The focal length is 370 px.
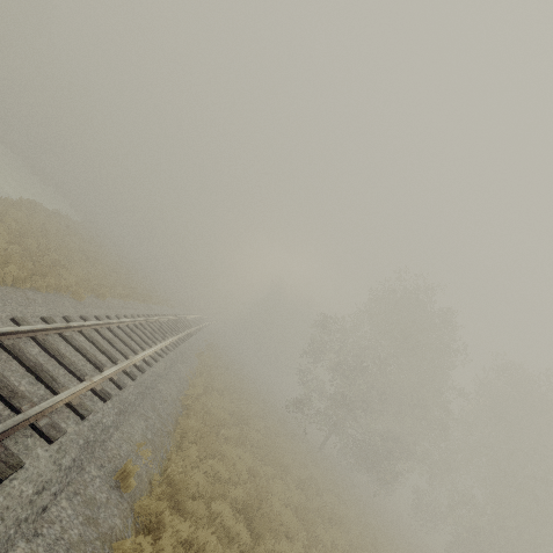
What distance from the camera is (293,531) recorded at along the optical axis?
11.2 metres

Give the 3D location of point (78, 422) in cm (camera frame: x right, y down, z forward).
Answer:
(-327, 242, 653)

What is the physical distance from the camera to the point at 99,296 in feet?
54.8

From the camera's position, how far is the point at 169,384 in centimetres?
1359

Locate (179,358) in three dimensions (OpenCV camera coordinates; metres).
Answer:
(-4.62, 3.94, 18.47)

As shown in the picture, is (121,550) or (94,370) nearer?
(121,550)

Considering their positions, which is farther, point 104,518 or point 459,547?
point 459,547

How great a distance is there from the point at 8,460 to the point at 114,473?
2.17 m

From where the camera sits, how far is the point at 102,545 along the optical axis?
4.94m

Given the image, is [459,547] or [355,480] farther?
[355,480]

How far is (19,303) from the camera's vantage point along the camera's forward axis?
366 inches

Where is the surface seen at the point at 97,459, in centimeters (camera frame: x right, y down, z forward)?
(-286, 296, 636)

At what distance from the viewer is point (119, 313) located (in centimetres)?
1619

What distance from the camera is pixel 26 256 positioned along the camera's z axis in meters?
13.7

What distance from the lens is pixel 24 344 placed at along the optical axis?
7403 mm

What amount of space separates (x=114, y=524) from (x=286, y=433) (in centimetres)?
2428

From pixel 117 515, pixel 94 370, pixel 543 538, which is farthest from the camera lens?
pixel 543 538

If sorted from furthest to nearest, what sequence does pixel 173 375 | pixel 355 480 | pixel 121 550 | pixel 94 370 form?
pixel 355 480, pixel 173 375, pixel 94 370, pixel 121 550

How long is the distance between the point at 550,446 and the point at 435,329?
12734 millimetres

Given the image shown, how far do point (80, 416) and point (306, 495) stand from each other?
42.5ft
